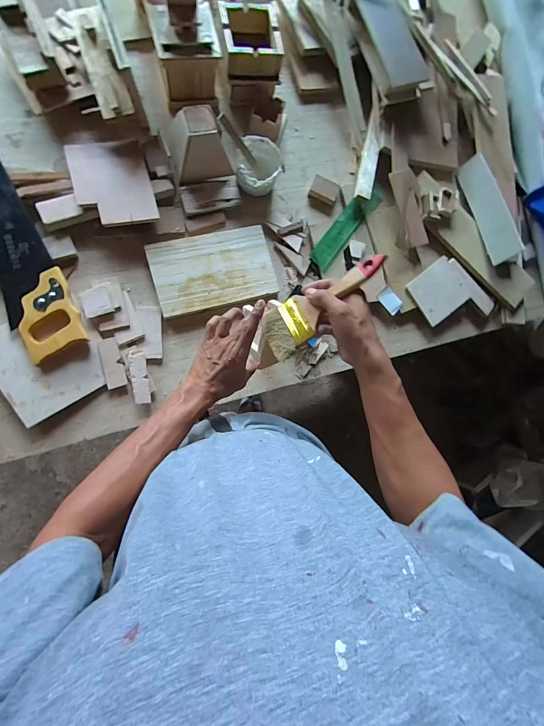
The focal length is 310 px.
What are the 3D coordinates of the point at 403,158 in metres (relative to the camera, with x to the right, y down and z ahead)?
(0.295, -0.458, 0.695)

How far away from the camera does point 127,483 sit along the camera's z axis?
35.1cm

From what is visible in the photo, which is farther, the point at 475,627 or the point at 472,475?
the point at 472,475

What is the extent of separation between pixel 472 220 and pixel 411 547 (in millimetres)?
781

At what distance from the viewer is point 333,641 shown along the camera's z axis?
16.3 cm

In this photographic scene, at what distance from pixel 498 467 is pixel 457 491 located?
4.867 ft

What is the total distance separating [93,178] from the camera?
0.572 m

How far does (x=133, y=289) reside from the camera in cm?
59.1

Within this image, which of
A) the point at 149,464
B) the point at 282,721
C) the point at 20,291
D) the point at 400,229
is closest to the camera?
the point at 282,721

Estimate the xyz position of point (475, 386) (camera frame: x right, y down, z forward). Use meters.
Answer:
(1.026, 0.120, 1.555)

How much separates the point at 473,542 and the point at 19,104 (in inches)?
39.03

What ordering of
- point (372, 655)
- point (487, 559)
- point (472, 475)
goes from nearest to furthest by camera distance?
1. point (372, 655)
2. point (487, 559)
3. point (472, 475)

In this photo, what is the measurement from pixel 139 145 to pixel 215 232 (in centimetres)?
21.9

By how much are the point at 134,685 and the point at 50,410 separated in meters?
0.504

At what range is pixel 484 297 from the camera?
72.5 cm

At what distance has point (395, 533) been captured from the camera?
0.749 feet

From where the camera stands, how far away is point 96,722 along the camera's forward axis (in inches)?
5.29

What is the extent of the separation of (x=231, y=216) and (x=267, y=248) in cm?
10.6

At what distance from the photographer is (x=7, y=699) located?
6.39 inches

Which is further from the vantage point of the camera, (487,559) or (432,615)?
(487,559)

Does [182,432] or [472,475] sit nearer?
[182,432]

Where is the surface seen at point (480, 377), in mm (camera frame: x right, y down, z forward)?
(1040, 71, 1543)

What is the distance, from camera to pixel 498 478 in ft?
4.873
